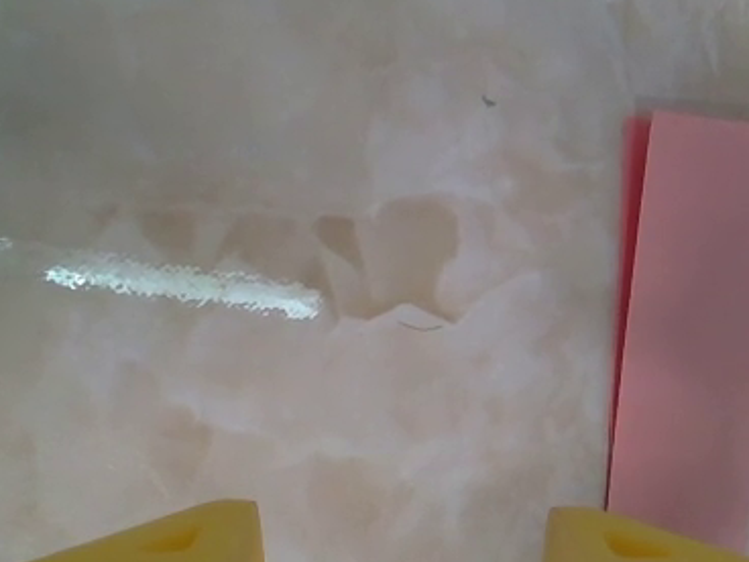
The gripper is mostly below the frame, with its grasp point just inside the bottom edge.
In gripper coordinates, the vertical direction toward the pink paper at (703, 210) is down.
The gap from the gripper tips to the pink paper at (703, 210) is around 7.8in.
